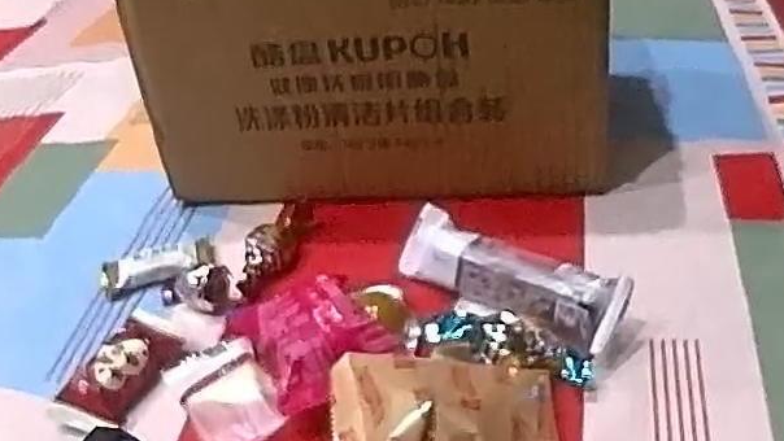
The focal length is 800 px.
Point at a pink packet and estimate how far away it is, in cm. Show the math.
Location: (301, 328)
Edges: (263, 369), (360, 306)
Size in pixels = √((360 − 263)² + (369 − 306)²) = 116 px
True size ≈ 4.6 cm
Depth = focal length × true size / size in pixels = 800 × 4.6 / 116 = 31.7 cm
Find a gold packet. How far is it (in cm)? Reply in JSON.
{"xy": [460, 427], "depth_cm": 24.7}
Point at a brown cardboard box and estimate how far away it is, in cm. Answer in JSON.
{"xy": [395, 23], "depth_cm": 34.7}
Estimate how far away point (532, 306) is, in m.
0.31
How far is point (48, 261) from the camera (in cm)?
38.6
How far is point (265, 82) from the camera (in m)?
0.37
